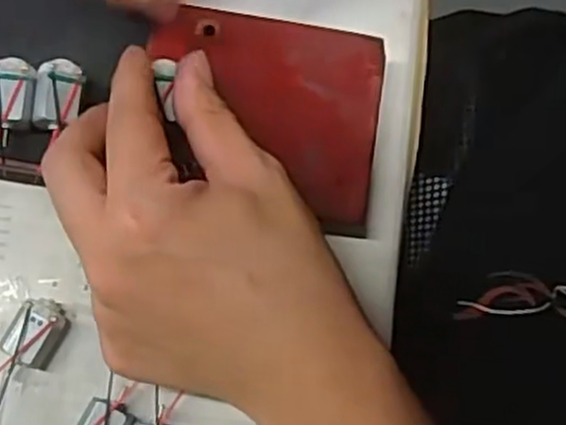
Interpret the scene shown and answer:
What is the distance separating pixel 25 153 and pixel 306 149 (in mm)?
116

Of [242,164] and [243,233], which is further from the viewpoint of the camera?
[242,164]

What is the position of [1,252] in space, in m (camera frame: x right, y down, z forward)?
(-0.122, 0.017, 0.304)

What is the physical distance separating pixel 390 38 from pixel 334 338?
6.71 inches

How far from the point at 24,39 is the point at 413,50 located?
0.178 metres

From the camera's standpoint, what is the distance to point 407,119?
35.2 cm

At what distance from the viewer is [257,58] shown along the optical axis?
12.16 inches

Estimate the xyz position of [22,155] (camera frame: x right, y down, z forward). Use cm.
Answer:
(-10.7, -2.4, 29.1)

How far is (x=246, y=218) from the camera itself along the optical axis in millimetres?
245

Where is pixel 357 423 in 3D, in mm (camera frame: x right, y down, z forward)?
(24, 69, 245)

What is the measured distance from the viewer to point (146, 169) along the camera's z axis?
0.787 feet

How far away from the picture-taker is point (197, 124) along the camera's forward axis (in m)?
0.279

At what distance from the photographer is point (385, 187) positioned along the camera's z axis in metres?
0.343

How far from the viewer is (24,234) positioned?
30.8 cm

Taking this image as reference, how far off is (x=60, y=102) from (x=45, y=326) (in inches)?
3.56

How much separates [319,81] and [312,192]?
1.81 inches

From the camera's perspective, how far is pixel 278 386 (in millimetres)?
250

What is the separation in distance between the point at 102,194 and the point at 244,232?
2.07 inches

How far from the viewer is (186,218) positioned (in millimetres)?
236
